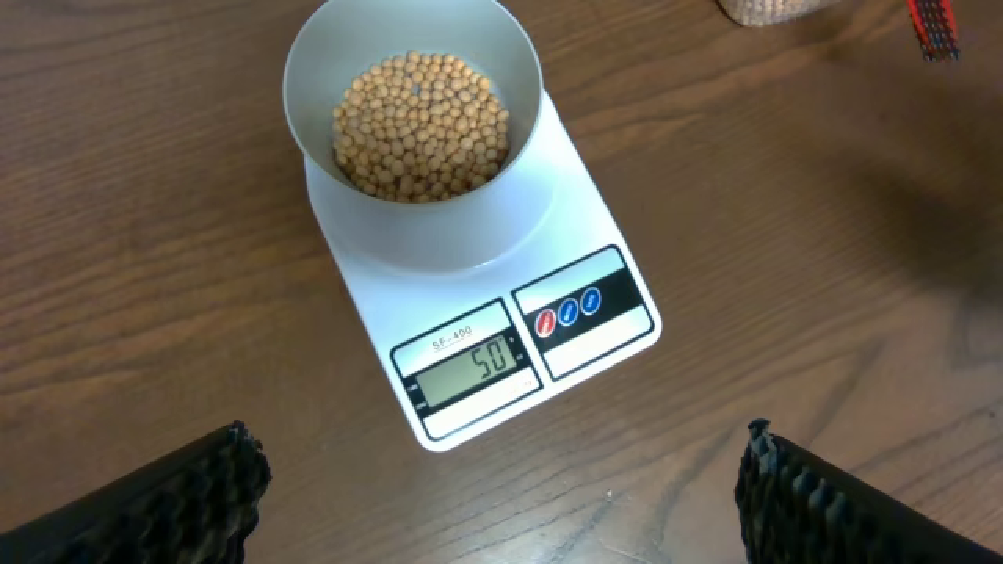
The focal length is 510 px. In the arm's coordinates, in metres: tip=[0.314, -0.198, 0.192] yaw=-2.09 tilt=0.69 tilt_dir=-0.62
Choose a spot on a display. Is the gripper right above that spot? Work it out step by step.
Display: pixel (475, 361)
Where the gripper would land: (472, 422)
Gap right in the image ≈ 0.001 m
Gap up in the image ≈ 0.033 m
Image right, in the arm's axes = (cos(yaw), sin(yaw)) = (cos(-2.09), sin(-2.09)) = (-0.496, -0.868)
Image up, in the arm's axes = (-sin(yaw), cos(yaw)) = (0.868, -0.496)
Move = gap right × image right + gap up × image up = 0.001 × (-0.496, -0.868) + 0.033 × (0.868, -0.496) = (0.028, -0.017) m
Target = tip + move = (0.314, -0.198) + (0.028, -0.017) = (0.342, -0.215) m
Length of the move = √(0.028² + (-0.017)²) = 0.033 m
Lined up (within 0.02 m)? 0.033 ≥ 0.02, so no
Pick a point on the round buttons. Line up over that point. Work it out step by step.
Round buttons: pixel (568, 314)
Where the gripper would land: (472, 422)
Gap right in the image ≈ 0.052 m
Gap up in the image ≈ 0.060 m
Image right, in the arm's axes = (cos(yaw), sin(yaw)) = (cos(-2.09), sin(-2.09)) = (-0.496, -0.868)
Image up, in the arm's axes = (-sin(yaw), cos(yaw)) = (0.868, -0.496)
Move = gap right × image right + gap up × image up = 0.052 × (-0.496, -0.868) + 0.060 × (0.868, -0.496) = (0.026, -0.075) m
Target = tip + move = (0.314, -0.198) + (0.026, -0.075) = (0.340, -0.273) m
Length of the move = √(0.026² + (-0.075)²) = 0.079 m
Lined up already (within 0.02 m)? 0.079 ≥ 0.02, so no
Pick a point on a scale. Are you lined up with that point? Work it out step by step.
Scale: pixel (376, 274)
Where the gripper would land: (472, 422)
Gap right in the image ≈ -0.054 m
Gap up in the image ≈ 0.078 m
Image right, in the arm's axes = (cos(yaw), sin(yaw)) = (cos(-2.09), sin(-2.09)) = (-0.496, -0.868)
Image up, in the arm's axes = (-sin(yaw), cos(yaw)) = (0.868, -0.496)
Move = gap right × image right + gap up × image up = -0.054 × (-0.496, -0.868) + 0.078 × (0.868, -0.496) = (0.094, 0.008) m
Target = tip + move = (0.314, -0.198) + (0.094, 0.008) = (0.408, -0.190) m
Length of the move = √(0.094² + 0.008²) = 0.094 m
Lined up (within 0.02 m)? 0.094 ≥ 0.02, so no
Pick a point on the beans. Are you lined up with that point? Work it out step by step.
Beans: pixel (419, 127)
Where the gripper would land: (472, 422)
Gap right in the image ≈ -0.033 m
Gap up in the image ≈ 0.152 m
Image right, in the arm's axes = (cos(yaw), sin(yaw)) = (cos(-2.09), sin(-2.09)) = (-0.496, -0.868)
Image up, in the arm's axes = (-sin(yaw), cos(yaw)) = (0.868, -0.496)
Move = gap right × image right + gap up × image up = -0.033 × (-0.496, -0.868) + 0.152 × (0.868, -0.496) = (0.148, -0.047) m
Target = tip + move = (0.314, -0.198) + (0.148, -0.047) = (0.462, -0.245) m
Length of the move = √(0.148² + (-0.047)²) = 0.155 m
Lined up (within 0.02 m)? 0.155 ≥ 0.02, so no
